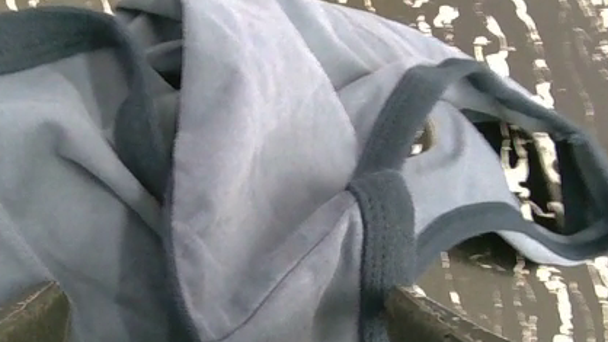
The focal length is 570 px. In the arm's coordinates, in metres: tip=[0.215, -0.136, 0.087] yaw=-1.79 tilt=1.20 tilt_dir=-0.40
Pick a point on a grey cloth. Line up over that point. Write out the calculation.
Grey cloth: pixel (191, 156)
Where the gripper would land: (229, 300)
Offset right in the picture ≈ -0.016 m
Offset up in the picture ≈ 0.034 m
Picture right, in the arm's axes = (cos(yaw), sin(yaw)) = (cos(-1.79), sin(-1.79)) = (-0.217, -0.976)
Picture up, in the arm's axes = (-sin(yaw), cos(yaw)) = (0.976, -0.217)
Move = offset right × picture right + offset up × picture up = -0.016 × (-0.217, -0.976) + 0.034 × (0.976, -0.217) = (0.037, 0.008) m
Target = tip + move = (0.215, -0.136) + (0.037, 0.008) = (0.252, -0.128) m
Distance to move = √(0.037² + 0.008²) = 0.038 m
Lined up before moving (within 0.02 m)? 0.038 ≥ 0.02, so no
